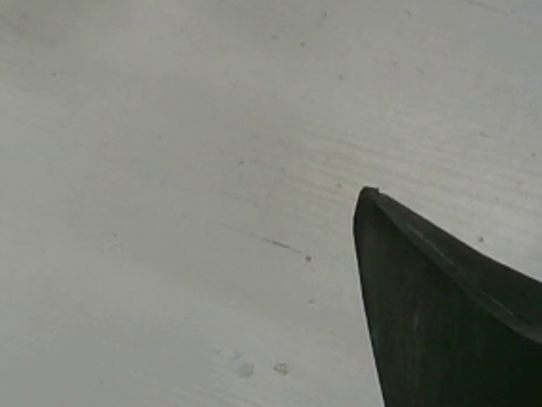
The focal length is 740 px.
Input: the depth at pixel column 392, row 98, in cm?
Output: 33.5
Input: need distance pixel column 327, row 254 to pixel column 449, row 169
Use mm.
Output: 64
